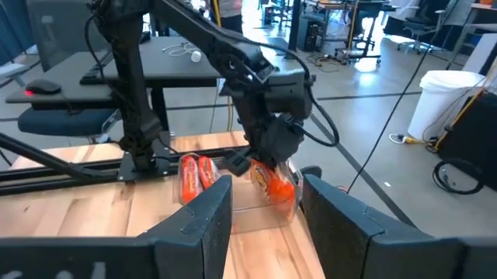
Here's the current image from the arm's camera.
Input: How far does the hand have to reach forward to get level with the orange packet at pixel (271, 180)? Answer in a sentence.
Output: I'd say 13.9 inches.
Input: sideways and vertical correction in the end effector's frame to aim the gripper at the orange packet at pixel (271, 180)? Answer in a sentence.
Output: You'd move 1.6 inches to the right and 7.8 inches down.
